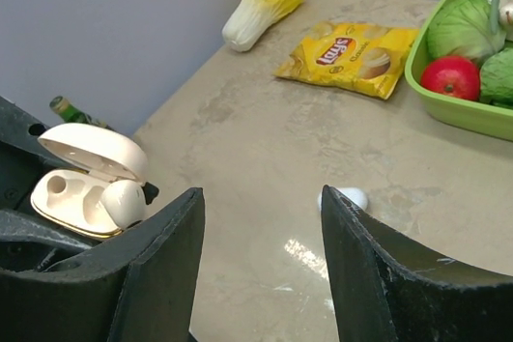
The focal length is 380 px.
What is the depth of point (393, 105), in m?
0.59
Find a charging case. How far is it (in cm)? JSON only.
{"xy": [65, 196], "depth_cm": 16.0}
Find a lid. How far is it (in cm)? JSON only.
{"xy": [97, 150], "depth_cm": 14.6}
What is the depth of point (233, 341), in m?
0.46
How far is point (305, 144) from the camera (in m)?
0.61
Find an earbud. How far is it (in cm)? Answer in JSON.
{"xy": [123, 198], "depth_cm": 14.4}
